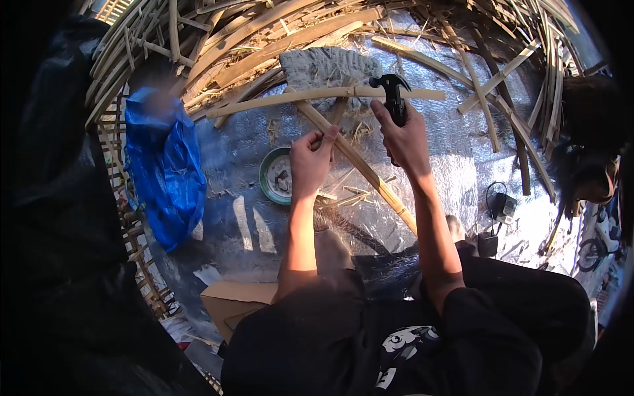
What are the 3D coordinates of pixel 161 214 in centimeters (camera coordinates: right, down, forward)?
(-54.6, 6.8, 51.6)

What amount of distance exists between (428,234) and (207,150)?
578mm

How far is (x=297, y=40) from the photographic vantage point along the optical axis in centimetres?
41.7

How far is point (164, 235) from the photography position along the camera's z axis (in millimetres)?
551

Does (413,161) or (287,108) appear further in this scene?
(287,108)

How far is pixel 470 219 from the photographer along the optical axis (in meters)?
0.434

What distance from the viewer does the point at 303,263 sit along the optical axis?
353 millimetres

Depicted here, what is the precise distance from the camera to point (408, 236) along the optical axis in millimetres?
461

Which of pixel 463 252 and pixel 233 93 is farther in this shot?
pixel 233 93

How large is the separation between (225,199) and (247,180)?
9.2 centimetres

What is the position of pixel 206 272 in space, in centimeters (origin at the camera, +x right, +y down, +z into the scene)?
(-40.3, 26.4, 56.8)

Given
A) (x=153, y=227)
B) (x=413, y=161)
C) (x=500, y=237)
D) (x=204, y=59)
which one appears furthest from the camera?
(x=153, y=227)

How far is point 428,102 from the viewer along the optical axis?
40.2 cm

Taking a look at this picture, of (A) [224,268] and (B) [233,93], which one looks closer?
(B) [233,93]

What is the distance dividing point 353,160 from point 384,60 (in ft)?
0.941

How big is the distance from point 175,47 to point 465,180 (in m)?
0.865

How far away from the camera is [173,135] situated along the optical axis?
431mm

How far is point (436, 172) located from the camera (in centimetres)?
42.5

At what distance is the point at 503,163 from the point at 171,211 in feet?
3.245

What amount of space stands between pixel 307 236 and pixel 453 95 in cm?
48.1

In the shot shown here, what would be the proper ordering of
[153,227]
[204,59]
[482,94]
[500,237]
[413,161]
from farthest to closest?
[153,227] → [500,237] → [204,59] → [482,94] → [413,161]

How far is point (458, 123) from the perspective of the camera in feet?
1.306

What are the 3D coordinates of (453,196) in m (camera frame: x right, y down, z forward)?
(0.321, 0.004, 0.430)
